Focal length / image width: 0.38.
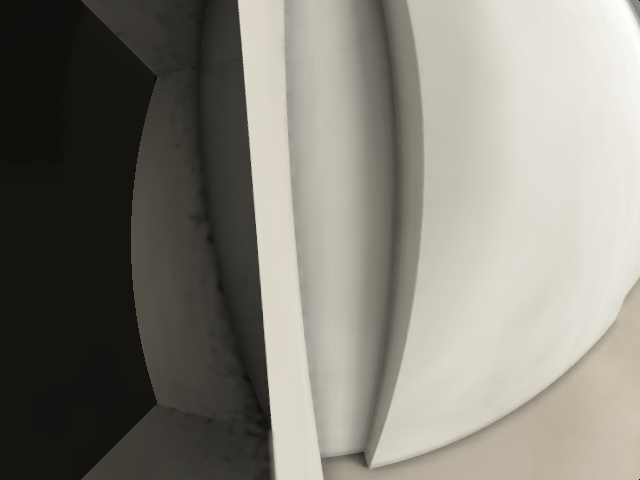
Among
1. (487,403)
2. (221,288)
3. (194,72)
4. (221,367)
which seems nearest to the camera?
(194,72)

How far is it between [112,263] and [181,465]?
12.1 cm

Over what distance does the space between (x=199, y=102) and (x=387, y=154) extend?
181mm

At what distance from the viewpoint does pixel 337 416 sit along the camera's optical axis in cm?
32.5

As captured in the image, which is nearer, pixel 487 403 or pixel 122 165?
pixel 122 165

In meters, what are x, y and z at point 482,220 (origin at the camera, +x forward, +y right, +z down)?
(0.186, 0.149, -0.018)

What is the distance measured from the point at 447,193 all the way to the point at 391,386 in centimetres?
23.5

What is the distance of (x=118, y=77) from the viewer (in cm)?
6.7

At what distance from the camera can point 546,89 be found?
14.8 cm

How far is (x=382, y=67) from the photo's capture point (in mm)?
182

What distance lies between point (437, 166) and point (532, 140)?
13.8cm

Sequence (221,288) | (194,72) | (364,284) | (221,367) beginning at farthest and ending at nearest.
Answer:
1. (364,284)
2. (221,288)
3. (221,367)
4. (194,72)

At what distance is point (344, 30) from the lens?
166mm

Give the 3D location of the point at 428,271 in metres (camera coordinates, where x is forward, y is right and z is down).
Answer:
(0.194, 0.095, 0.027)

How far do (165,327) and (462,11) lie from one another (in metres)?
0.344

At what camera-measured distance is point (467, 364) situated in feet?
0.823

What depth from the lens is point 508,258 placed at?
0.204 meters

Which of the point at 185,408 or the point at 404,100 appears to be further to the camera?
the point at 404,100

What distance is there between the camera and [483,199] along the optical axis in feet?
0.589

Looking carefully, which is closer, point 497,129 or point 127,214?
point 127,214

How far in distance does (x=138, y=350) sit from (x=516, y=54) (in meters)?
0.386

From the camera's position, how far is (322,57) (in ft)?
0.572

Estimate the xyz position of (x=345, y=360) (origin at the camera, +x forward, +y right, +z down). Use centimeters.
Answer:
(28.1, 3.3, 15.4)
